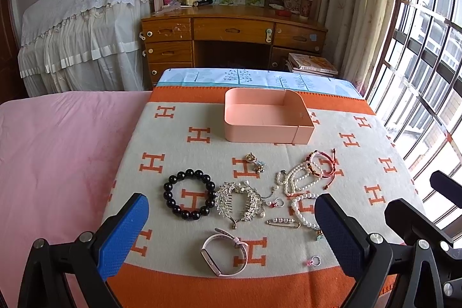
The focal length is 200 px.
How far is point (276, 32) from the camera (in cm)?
104.6
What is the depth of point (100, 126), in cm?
59.4
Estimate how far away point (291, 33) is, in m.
1.035
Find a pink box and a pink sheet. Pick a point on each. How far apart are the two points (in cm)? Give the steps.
Pink box: pixel (258, 115), depth ≈ 45.0 cm
Pink sheet: pixel (76, 137), depth ≈ 55.1 cm
Offset across the image ≈ 61.5 cm
Depth offset = 55.1 - 45.0 = 10.1 cm
Total distance = √(offset across the image² + depth offset²) = √(61.5² + 10.1²) = 62.3 cm
